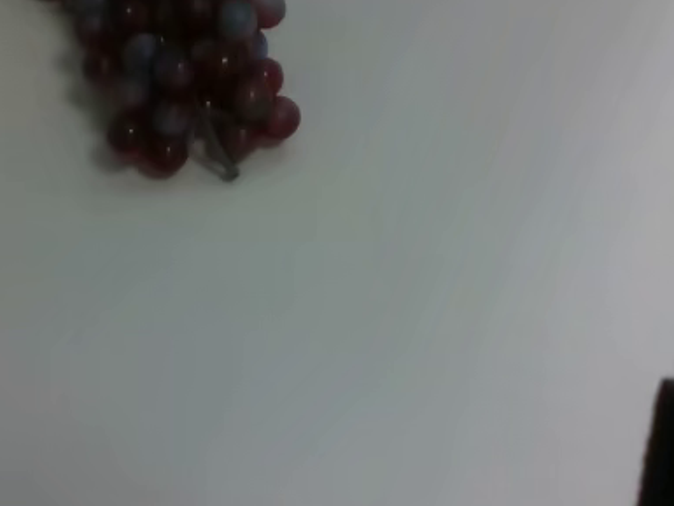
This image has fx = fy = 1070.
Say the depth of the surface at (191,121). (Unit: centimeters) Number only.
42.7
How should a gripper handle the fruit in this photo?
Gently, to avoid crushing it.
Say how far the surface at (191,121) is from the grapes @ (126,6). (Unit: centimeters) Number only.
5.7
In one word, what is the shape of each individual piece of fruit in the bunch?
Round
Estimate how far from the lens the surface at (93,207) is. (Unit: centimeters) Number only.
43.9
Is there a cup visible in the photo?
No, there is not.
